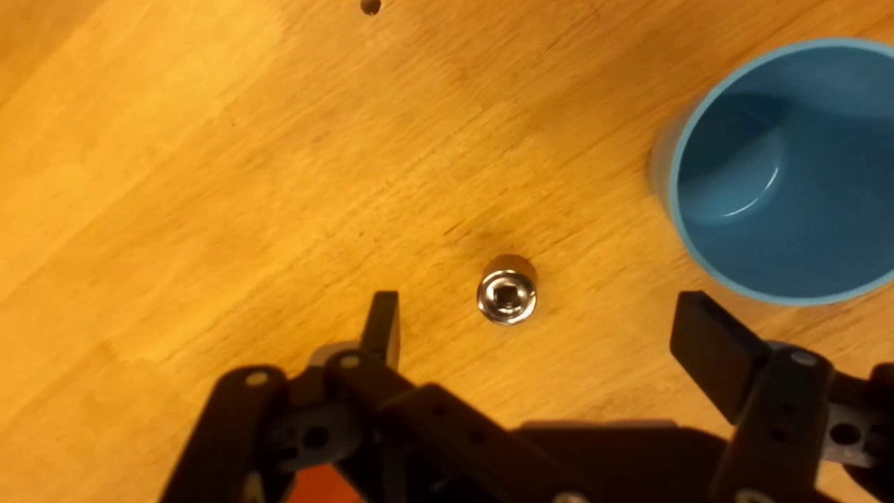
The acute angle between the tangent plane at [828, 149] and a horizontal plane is 87 deg.
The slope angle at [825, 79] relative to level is 88 deg.
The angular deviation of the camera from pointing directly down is 17 deg.
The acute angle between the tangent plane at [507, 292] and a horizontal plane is 1 deg.
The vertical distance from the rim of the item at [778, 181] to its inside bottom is 8.7 centimetres.
